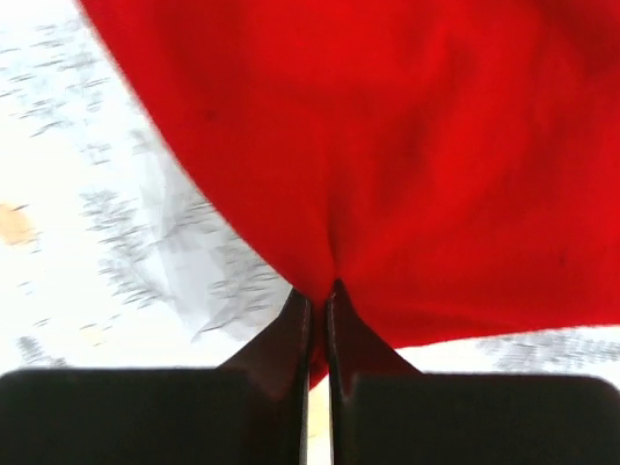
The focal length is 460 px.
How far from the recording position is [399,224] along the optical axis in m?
0.14

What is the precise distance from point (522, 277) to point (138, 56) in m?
0.13

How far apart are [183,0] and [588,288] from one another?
146 mm

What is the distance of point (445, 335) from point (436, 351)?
13 mm

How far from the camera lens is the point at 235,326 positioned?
16.5 cm

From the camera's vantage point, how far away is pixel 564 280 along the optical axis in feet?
0.46

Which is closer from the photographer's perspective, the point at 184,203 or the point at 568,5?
the point at 568,5

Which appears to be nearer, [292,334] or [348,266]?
[292,334]

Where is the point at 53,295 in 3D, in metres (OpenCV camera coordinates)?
(-0.092, 0.022, 0.166)

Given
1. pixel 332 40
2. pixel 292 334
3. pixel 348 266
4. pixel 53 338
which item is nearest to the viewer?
pixel 292 334

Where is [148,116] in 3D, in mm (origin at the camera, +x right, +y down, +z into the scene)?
(-47, -34, 134)

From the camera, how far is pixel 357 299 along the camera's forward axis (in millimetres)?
146

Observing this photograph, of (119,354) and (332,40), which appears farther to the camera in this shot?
(119,354)

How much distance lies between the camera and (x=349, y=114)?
129mm

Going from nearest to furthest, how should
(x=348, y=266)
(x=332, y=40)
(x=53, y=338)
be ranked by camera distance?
(x=332, y=40), (x=348, y=266), (x=53, y=338)

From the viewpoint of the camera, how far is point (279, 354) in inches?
3.38

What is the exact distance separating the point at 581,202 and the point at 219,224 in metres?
0.11

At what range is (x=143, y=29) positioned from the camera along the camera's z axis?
0.404 feet

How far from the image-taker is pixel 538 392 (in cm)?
3.2

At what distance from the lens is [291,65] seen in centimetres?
12.5

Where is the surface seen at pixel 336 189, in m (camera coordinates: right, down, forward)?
(0.008, -0.013, 0.137)

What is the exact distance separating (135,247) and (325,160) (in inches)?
2.81

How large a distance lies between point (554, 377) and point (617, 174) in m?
0.12
